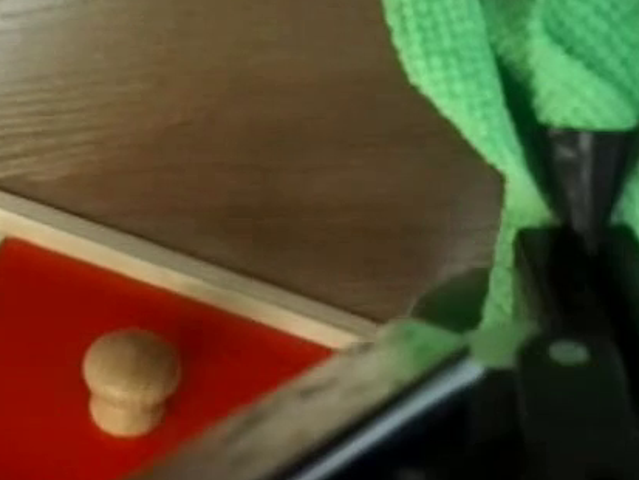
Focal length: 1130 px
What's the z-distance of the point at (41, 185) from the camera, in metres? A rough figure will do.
0.34

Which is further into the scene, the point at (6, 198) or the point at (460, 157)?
point at (6, 198)

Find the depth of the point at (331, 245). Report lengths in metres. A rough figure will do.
0.31

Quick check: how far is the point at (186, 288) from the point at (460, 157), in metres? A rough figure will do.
0.09

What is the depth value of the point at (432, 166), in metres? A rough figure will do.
0.29

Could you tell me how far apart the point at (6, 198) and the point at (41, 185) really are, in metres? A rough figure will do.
0.01

